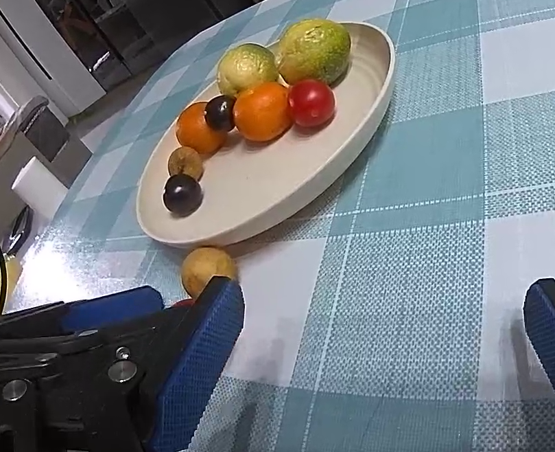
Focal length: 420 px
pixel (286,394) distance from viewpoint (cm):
16
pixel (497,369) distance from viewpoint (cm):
12
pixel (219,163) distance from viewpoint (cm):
30
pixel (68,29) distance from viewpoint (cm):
241
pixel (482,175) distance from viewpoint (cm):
17
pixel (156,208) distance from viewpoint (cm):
28
